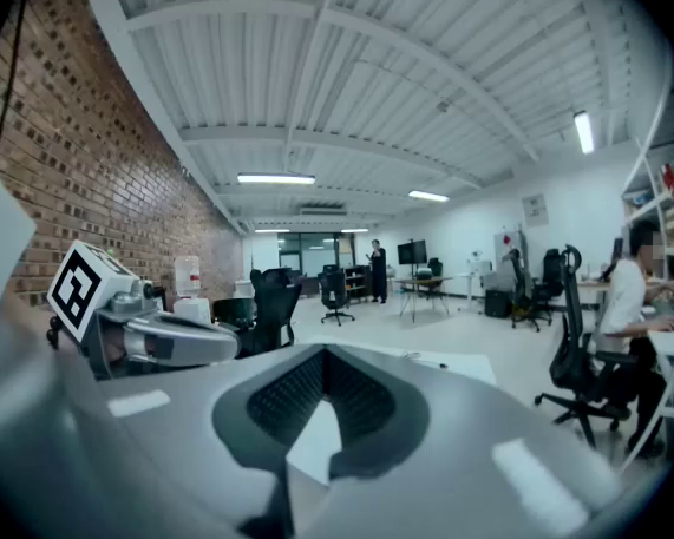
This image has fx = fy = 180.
Could you estimate how far the spot at (196, 223) is from the camera (m)? Format: JSON
Answer:
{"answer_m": 2.03}
I want to know how far the spot at (240, 216) is from the camera. Answer in m. Format: JSON
Answer:
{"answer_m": 4.14}
How much farther than the spot at (413, 116) is the spot at (442, 185) from the camera (m)? Format: JSON
Answer:
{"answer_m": 2.03}
